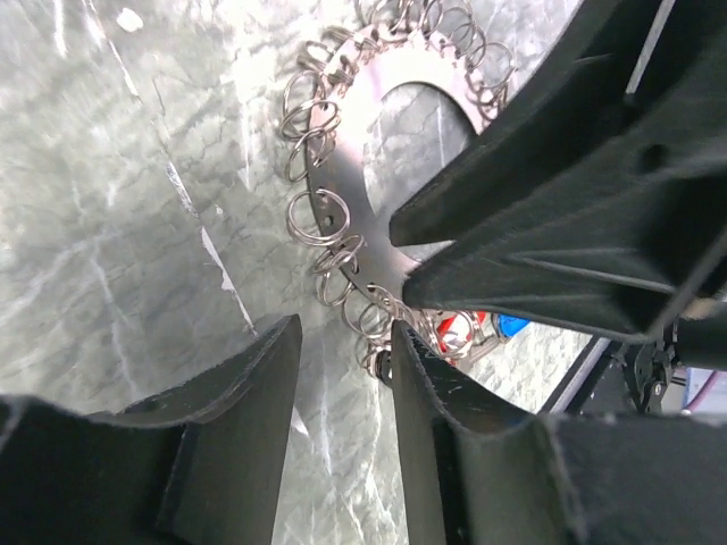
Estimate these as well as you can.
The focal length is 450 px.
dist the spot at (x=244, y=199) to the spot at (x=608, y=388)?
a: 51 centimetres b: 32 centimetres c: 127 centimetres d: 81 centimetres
b
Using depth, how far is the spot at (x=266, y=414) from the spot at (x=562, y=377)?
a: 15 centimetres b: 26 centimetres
b
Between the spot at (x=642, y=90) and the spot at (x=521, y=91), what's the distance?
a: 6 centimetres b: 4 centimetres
b
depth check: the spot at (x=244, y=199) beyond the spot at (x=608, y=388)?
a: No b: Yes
a
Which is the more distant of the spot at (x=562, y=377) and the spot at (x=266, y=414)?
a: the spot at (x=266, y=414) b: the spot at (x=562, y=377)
b
